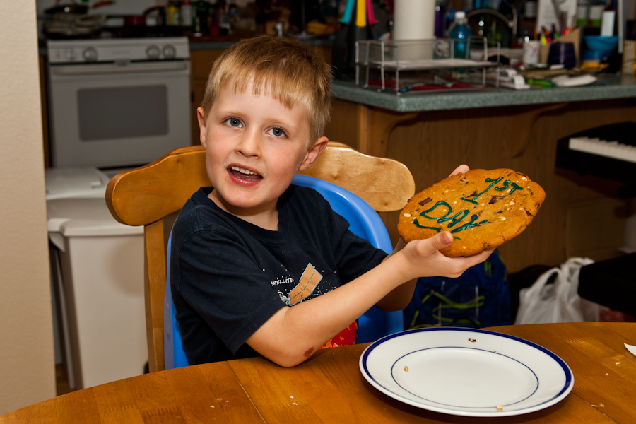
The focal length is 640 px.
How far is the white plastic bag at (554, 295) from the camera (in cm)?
219.5
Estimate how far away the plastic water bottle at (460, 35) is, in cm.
230.7
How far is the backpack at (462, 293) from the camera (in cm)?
200.4
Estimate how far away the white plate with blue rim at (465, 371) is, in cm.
70.8
